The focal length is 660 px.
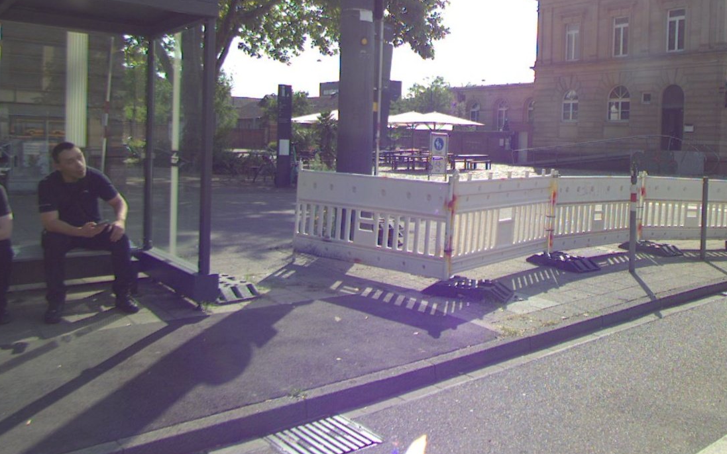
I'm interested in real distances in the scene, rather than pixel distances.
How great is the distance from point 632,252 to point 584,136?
29.6 metres

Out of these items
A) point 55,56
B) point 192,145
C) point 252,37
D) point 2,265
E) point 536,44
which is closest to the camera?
point 2,265

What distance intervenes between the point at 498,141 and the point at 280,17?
20137 mm

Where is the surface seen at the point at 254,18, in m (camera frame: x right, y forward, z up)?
(-4.54, 27.65, 8.47)

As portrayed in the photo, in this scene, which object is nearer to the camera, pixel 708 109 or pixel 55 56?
pixel 55 56

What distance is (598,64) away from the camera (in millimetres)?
35234

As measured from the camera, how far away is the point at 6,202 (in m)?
5.28

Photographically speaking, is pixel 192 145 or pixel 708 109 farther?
pixel 708 109

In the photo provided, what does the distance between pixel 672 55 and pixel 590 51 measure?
5.32 metres

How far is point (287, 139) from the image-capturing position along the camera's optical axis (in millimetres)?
18163

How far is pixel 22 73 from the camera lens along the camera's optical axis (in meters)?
13.1

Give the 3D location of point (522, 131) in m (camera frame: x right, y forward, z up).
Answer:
(10.26, 41.24, 5.88)

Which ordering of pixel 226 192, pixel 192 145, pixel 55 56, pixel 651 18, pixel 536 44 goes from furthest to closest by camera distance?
pixel 536 44 → pixel 651 18 → pixel 192 145 → pixel 226 192 → pixel 55 56

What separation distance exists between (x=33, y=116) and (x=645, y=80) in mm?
29237

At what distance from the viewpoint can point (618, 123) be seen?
34513 mm

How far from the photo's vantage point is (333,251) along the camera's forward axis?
738 cm

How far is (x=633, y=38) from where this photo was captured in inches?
1311

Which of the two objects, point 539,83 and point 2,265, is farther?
point 539,83

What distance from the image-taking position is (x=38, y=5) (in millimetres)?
5987

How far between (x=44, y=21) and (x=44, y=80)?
8.08 m

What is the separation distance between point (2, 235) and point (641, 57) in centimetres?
3362

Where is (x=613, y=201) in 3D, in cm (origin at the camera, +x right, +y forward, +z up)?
(343, 873, 32)

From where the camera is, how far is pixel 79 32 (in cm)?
622
